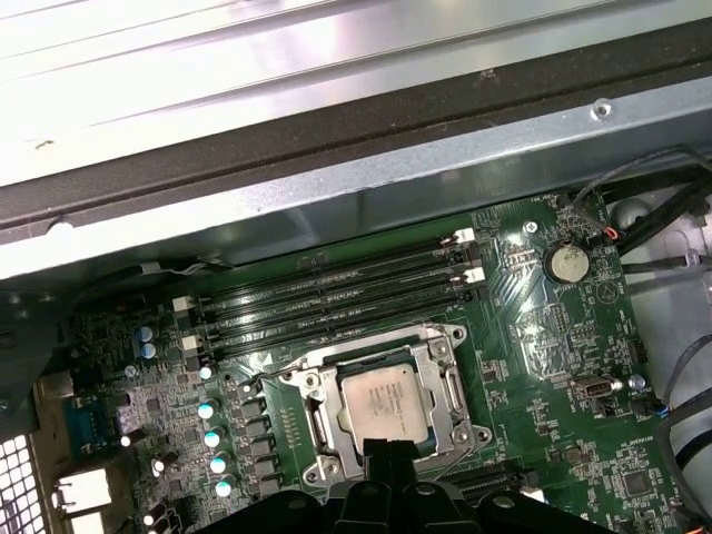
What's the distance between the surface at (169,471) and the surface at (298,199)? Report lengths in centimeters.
20.8 centimetres

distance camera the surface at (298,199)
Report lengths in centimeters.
9.2 centimetres

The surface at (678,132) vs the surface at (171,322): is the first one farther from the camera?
no

